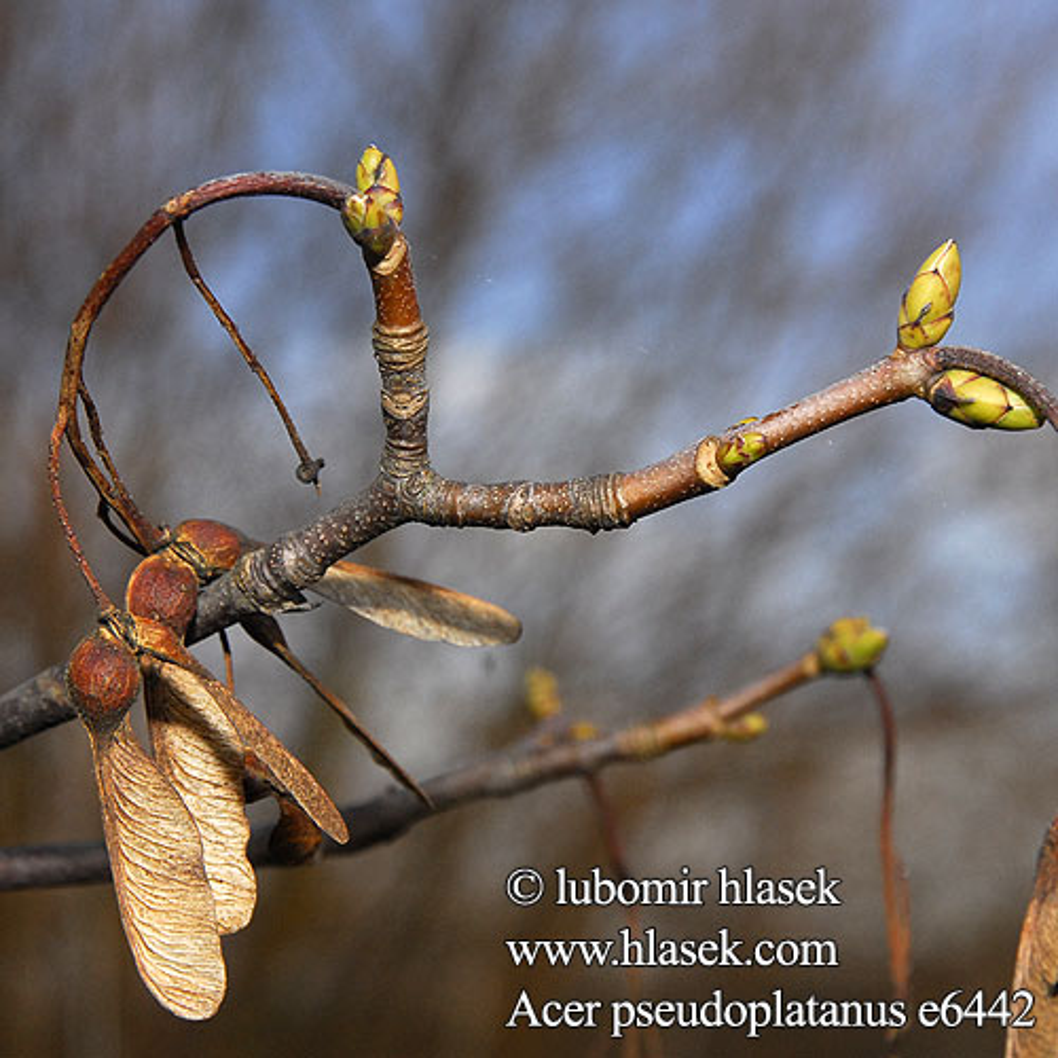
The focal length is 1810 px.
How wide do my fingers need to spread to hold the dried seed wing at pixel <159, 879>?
About 0.3 inches.
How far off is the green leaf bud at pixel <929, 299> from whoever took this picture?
About 6.0 inches.
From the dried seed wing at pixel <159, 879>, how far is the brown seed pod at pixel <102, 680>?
About 0.7 inches.
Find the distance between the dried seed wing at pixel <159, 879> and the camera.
About 6.1 inches.
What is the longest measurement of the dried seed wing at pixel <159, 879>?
About 1.0 inches.
